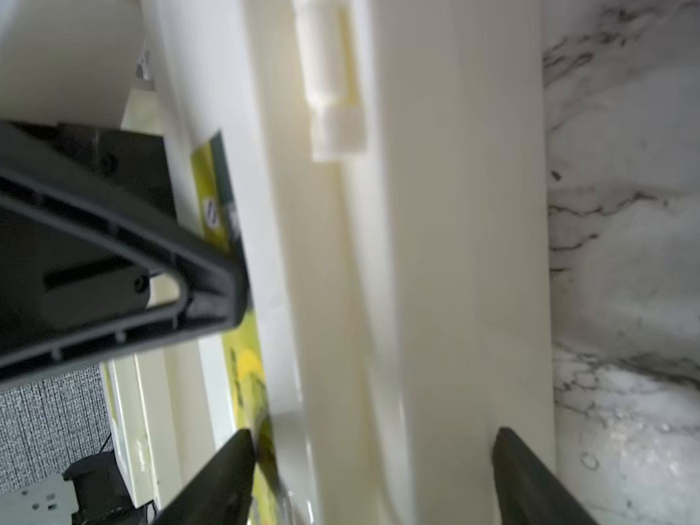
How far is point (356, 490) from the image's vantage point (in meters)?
0.079

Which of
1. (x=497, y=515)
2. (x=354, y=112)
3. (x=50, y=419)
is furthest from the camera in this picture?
(x=50, y=419)

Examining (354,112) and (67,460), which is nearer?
(354,112)

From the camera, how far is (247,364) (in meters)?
0.096

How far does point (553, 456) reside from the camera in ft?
0.377

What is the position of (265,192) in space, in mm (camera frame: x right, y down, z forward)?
(-16, -13, 66)

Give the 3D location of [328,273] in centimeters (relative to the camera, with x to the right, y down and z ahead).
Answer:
(-0.4, 0.2, 7.2)

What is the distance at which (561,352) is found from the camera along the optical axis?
0.113 m

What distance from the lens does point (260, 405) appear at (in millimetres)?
93

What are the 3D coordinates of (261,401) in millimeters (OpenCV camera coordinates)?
(-23, 34, 91)

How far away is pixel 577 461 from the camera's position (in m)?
0.114

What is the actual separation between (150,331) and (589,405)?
0.139 meters

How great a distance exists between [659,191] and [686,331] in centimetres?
3.8

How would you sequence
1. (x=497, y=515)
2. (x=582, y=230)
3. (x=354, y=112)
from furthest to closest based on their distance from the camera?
(x=582, y=230), (x=497, y=515), (x=354, y=112)

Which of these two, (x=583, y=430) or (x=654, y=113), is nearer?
(x=654, y=113)

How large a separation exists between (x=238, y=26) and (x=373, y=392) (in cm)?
7.0

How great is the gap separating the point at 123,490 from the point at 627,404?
1.800 feet

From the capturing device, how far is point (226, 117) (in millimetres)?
73

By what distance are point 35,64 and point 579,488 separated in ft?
0.715

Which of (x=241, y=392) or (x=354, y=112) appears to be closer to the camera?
(x=354, y=112)

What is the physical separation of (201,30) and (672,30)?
11.7cm

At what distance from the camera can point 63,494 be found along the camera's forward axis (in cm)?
40.7

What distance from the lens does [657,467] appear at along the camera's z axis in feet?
0.317
